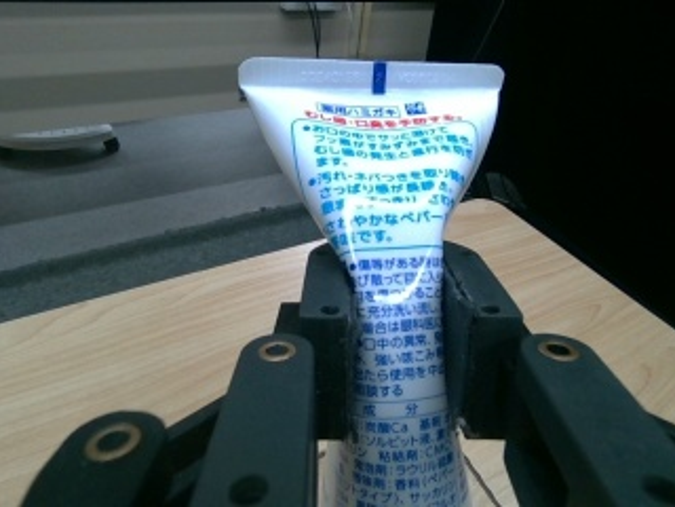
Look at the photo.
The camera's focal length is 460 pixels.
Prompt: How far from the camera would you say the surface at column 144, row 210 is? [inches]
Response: 59.8 in

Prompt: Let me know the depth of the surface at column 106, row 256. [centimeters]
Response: 132.6 cm

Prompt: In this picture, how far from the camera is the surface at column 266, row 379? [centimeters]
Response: 6.5 cm

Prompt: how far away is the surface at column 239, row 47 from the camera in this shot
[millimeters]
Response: 1255 mm

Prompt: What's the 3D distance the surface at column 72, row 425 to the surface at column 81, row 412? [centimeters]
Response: 0.9 cm

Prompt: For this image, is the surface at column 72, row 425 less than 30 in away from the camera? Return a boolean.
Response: True

